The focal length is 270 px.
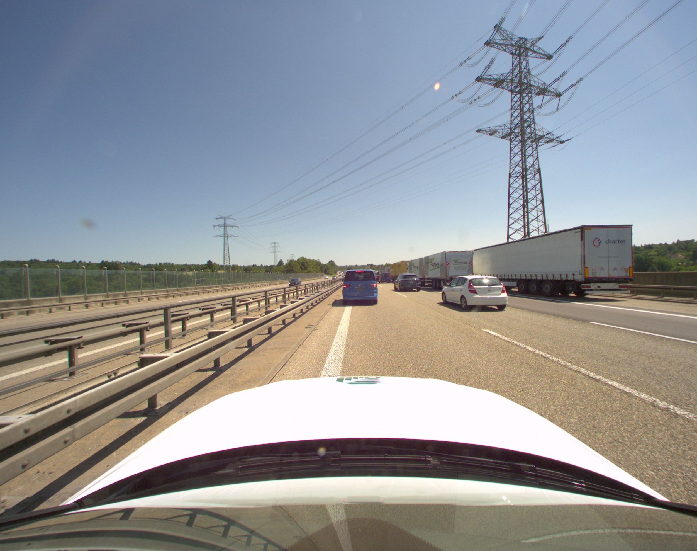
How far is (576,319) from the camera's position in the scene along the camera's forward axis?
335 inches

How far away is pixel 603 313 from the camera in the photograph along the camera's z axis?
9.70 metres

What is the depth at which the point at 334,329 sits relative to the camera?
25.5 ft

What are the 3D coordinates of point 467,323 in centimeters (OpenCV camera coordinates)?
(374, 148, 842)

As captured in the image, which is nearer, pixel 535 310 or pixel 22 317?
pixel 535 310

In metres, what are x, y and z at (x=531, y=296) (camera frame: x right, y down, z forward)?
(11.73, 1.33, 17.02)

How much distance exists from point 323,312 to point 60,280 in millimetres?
24664

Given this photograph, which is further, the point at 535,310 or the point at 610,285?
the point at 610,285

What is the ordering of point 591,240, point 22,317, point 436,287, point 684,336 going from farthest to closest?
point 436,287 > point 22,317 > point 591,240 > point 684,336

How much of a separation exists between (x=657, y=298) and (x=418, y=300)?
1188cm

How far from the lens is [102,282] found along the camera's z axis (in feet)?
85.9

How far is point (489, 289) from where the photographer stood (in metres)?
10.9

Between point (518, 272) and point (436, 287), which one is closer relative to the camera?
point (518, 272)

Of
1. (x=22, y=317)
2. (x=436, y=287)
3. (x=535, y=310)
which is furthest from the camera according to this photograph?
(x=436, y=287)

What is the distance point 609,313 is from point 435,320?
6.60 m

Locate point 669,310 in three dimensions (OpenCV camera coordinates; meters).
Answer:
(12.12, 1.33, 9.92)

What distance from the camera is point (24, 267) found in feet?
65.9

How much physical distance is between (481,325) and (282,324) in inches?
234

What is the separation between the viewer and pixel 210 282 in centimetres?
4434

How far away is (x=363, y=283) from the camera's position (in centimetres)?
1386

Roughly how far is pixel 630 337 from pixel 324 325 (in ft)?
25.1

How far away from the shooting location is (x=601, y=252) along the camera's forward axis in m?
13.5

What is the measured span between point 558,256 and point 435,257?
12181 millimetres
